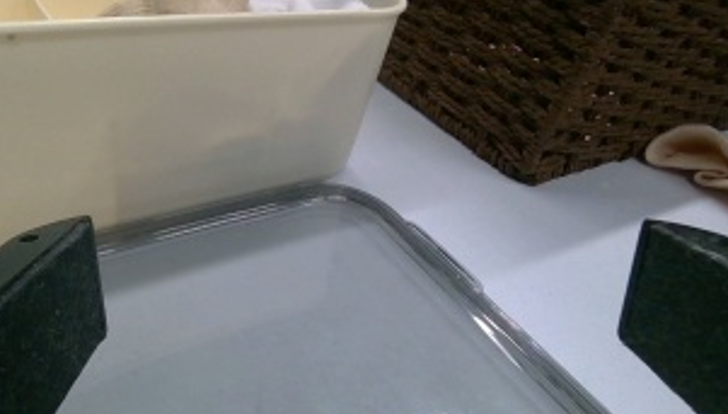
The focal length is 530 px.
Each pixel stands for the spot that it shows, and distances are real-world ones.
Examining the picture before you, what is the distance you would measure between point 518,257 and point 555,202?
0.187ft

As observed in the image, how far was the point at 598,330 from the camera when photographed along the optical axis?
0.646ft

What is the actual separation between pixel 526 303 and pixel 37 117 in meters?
0.172

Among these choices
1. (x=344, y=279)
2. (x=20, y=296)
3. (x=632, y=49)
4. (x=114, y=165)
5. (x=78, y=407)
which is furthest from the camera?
(x=632, y=49)

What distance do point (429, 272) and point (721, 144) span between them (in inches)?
8.16

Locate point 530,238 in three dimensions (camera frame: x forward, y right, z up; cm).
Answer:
(23.4, 7.1, -1.4)

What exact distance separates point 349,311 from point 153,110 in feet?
0.292

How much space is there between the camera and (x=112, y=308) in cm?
15.0

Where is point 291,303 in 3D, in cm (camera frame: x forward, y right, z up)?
(17.0, -2.4, -3.2)

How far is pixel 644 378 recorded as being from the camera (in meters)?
0.183

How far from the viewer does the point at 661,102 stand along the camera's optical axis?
0.303 metres

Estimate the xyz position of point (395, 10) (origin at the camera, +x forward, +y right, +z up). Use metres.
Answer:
(0.192, 0.011, 0.070)

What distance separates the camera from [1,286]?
0.200 feet

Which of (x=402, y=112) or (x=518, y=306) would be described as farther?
(x=402, y=112)

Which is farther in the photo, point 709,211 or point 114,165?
point 709,211

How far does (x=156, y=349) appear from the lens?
0.143 meters

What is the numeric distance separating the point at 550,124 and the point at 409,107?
89mm

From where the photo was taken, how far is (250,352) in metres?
0.150

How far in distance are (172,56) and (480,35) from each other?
16.9cm

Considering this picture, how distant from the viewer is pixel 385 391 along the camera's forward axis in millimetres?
152

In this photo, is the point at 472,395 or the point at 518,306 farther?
the point at 518,306

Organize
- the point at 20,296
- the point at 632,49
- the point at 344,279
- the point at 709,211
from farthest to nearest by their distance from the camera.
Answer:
the point at 709,211 → the point at 632,49 → the point at 344,279 → the point at 20,296

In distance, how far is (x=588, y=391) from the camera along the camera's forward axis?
0.172 m
